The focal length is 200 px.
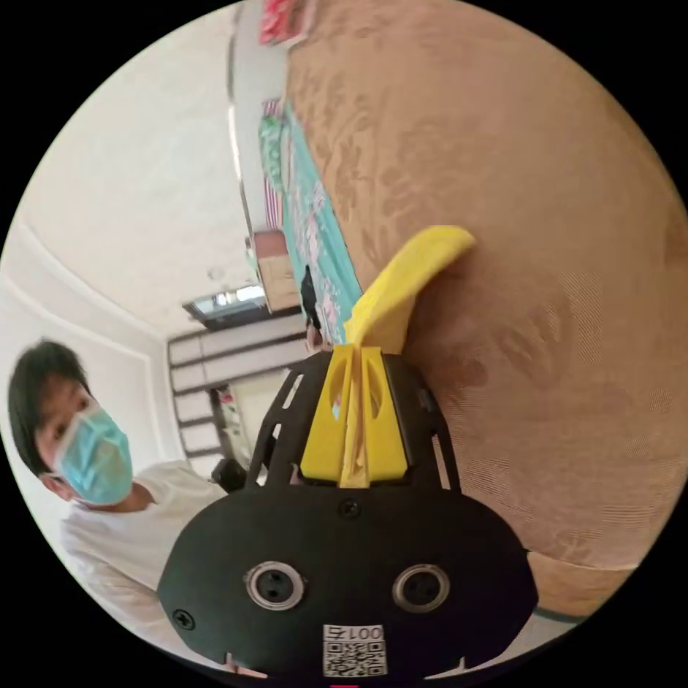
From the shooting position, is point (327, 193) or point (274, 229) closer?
point (327, 193)

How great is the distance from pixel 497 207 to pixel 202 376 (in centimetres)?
480.1

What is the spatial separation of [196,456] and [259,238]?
422.9 cm

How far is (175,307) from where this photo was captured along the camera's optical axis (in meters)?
2.844

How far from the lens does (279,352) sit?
4207 millimetres

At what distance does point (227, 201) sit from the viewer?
63.17 inches

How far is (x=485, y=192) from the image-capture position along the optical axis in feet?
0.566

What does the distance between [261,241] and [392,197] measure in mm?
2292

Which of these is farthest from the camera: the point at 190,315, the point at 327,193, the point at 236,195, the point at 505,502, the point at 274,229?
the point at 190,315

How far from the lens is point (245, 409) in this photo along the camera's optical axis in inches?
158.58

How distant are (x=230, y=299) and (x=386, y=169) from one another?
3773 millimetres

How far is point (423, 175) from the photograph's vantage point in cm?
25.0

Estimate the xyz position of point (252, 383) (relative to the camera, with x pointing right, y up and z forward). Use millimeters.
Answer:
(-1986, -832, 4172)

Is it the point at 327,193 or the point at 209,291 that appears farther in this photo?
the point at 209,291

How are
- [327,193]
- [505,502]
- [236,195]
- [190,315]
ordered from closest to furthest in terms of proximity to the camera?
[505,502], [327,193], [236,195], [190,315]

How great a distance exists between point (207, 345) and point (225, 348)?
0.413 m

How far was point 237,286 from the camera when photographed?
3094 millimetres

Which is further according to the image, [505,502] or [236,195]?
[236,195]

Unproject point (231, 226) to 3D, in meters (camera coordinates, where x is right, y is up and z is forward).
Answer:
(-1.275, 1.337, 1.931)

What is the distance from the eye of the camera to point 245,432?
3894mm

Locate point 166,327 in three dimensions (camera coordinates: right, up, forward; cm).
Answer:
(-355.8, 34.9, 323.1)

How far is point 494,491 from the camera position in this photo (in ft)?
0.695

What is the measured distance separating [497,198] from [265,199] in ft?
7.569
